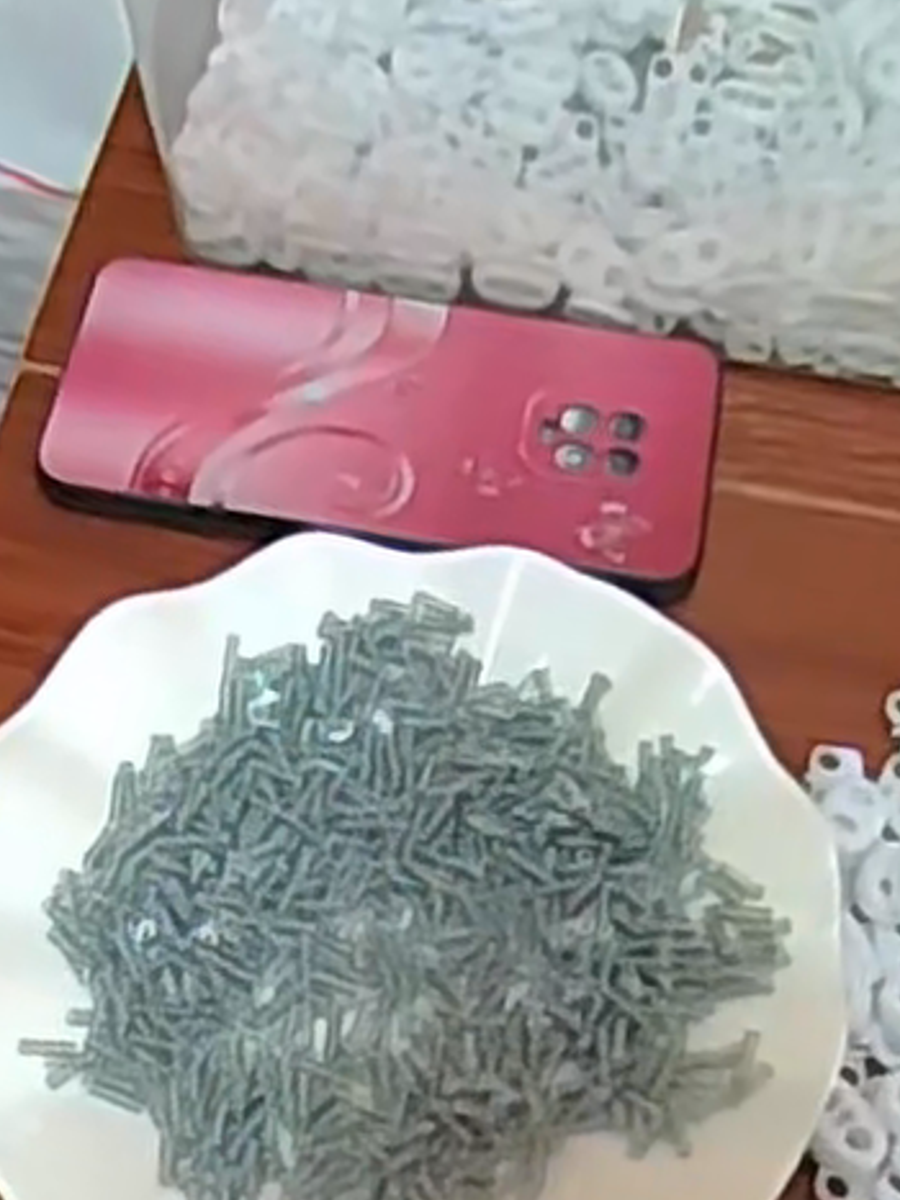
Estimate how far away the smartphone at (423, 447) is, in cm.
45.9
